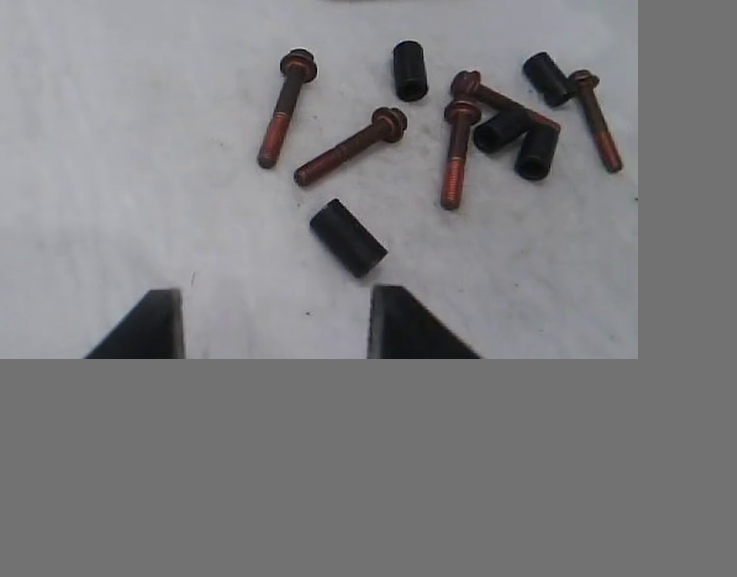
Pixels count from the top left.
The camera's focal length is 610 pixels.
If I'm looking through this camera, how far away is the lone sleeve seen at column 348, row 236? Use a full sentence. The lone sleeve seen at column 348, row 236 sits 26 cm from the camera.
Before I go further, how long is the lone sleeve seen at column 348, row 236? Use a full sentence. The true length of the lone sleeve seen at column 348, row 236, not its pixel size, is 3 cm.
